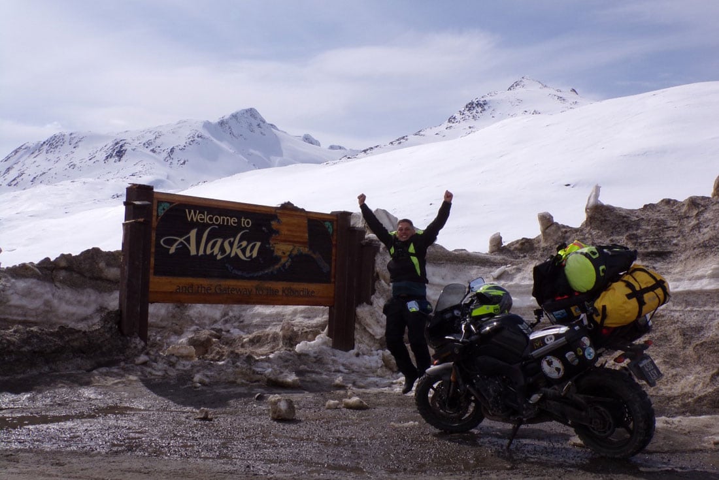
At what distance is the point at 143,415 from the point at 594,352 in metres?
3.31

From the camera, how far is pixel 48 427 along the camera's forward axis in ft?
16.9

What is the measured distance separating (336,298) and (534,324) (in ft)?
13.1

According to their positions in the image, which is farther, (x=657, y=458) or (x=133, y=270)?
(x=133, y=270)

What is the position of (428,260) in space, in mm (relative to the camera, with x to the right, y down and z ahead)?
(916, 278, 9953)

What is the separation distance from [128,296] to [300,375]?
194cm

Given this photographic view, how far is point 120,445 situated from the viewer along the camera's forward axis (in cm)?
467

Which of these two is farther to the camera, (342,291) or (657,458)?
(342,291)

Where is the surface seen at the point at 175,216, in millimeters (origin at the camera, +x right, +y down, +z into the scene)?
(-1968, -252, 8016)

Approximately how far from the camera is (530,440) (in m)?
5.30

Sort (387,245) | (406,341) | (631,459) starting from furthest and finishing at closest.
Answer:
(406,341)
(387,245)
(631,459)

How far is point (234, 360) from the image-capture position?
25.3ft

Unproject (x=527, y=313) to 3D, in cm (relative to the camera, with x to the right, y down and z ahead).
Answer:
(201, 89, 898)

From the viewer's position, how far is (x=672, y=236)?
9.06m

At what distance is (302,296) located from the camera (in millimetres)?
8914

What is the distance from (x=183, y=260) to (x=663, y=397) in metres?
4.97

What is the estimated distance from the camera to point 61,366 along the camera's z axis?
7.17 metres

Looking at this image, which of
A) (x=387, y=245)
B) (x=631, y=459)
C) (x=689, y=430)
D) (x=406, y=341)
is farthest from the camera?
(x=406, y=341)

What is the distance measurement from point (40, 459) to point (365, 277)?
218 inches

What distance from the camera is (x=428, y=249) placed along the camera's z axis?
32.8 ft

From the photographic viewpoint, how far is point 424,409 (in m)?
5.44

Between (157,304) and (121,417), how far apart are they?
4419 mm

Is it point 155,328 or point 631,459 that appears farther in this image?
point 155,328
